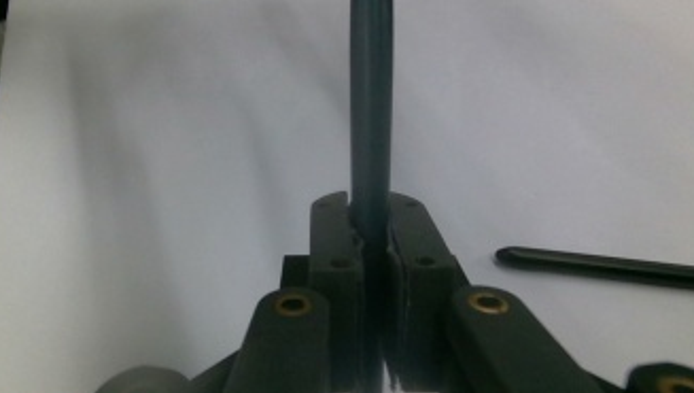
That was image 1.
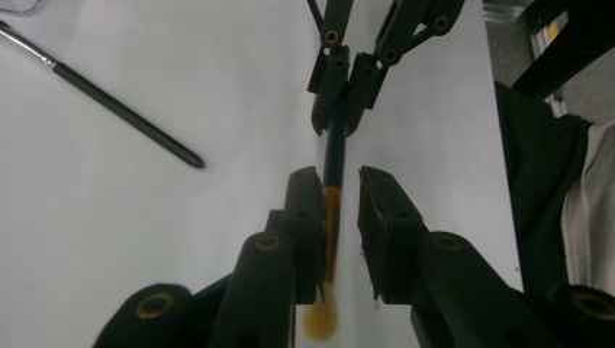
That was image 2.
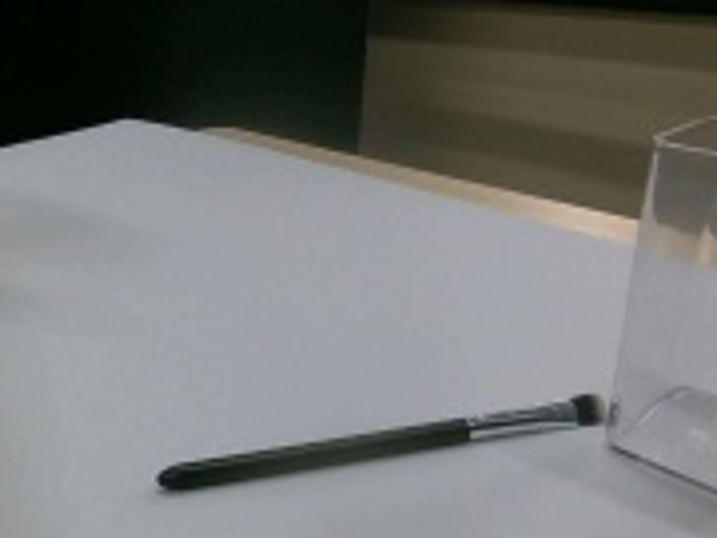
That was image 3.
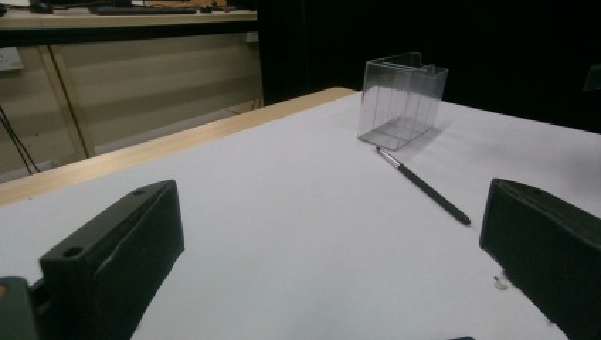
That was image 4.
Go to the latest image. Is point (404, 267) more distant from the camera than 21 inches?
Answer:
no
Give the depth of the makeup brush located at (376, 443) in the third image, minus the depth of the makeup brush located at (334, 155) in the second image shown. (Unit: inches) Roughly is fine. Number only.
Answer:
6
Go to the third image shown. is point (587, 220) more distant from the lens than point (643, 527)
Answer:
yes
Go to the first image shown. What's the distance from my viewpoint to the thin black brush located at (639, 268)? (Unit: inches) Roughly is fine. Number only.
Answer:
6
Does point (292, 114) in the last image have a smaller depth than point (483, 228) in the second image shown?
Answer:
no
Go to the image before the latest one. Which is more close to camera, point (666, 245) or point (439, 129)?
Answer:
point (666, 245)
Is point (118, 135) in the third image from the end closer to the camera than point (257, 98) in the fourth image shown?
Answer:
yes
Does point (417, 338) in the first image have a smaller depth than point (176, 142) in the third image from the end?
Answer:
yes
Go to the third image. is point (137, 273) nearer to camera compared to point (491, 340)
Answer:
no
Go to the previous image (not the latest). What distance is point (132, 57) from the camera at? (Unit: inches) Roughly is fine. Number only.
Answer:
49
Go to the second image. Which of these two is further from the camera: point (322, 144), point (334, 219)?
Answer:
point (322, 144)
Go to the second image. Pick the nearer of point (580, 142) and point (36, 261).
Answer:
point (36, 261)
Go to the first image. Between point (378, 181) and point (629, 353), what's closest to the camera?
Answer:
point (378, 181)
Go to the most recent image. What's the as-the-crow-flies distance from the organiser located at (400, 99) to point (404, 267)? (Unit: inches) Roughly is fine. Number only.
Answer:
8
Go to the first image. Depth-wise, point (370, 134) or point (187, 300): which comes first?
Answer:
point (370, 134)
